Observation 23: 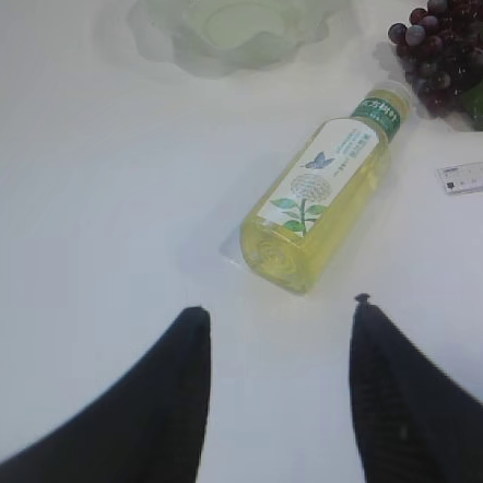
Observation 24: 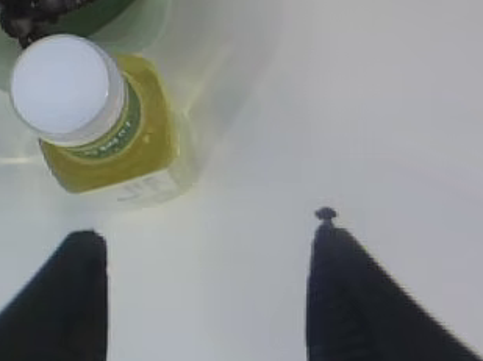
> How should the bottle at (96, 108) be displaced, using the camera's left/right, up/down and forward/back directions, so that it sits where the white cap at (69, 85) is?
1.0 centimetres left, then 0.9 centimetres up, then 0.2 centimetres forward.
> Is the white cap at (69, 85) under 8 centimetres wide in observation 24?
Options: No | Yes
Yes
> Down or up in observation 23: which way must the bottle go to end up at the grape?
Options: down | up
up
